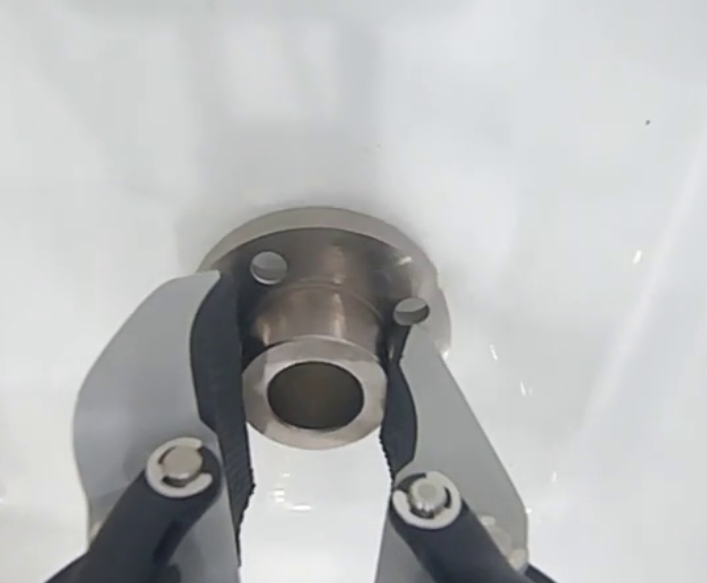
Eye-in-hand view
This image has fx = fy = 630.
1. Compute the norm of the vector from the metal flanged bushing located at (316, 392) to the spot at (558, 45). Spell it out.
three inches
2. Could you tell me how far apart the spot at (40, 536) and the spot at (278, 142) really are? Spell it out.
six inches
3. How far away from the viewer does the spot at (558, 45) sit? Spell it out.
four inches
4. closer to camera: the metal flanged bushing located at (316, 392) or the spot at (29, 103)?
the spot at (29, 103)
